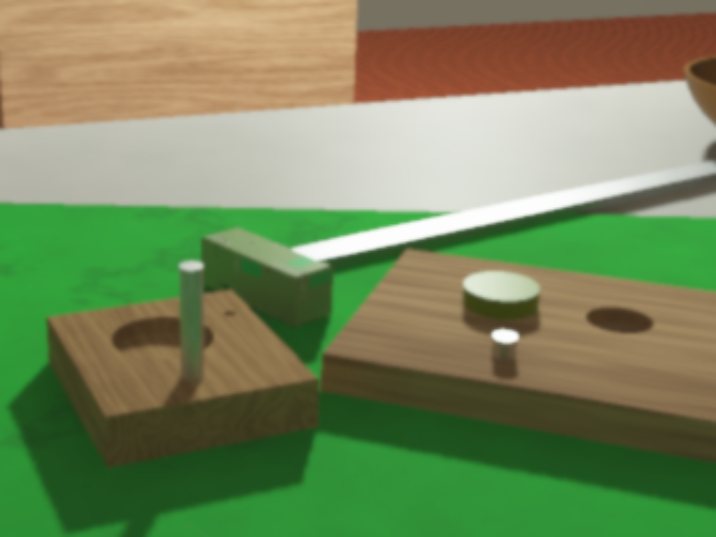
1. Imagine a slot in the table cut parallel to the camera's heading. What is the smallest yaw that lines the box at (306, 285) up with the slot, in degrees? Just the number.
45
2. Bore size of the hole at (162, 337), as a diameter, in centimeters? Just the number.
4
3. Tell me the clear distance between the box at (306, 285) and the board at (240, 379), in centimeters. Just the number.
2
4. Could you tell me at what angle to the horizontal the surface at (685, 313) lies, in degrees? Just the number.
0
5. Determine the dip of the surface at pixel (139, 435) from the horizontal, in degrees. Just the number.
90
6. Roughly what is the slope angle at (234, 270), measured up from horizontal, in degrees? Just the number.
90
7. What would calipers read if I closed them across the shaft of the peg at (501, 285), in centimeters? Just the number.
3
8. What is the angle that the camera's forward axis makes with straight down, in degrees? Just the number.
68
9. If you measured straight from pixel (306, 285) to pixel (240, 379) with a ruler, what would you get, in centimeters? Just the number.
9
